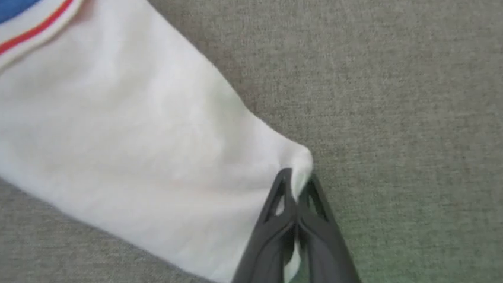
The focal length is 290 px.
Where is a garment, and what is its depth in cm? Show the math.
Pixel: (75, 97)
Endpoints: (48, 201), (149, 4)
Size in the image = sqrt((149 - 48)**2 + (201 - 4)**2) = 221 px
Actual size ~ 8.1 cm
Depth = focal length * actual size / size in the image = 290 * 8.1 / 221 = 10.6 cm
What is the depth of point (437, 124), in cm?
11.5
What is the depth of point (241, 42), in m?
0.128
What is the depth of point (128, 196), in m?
0.099
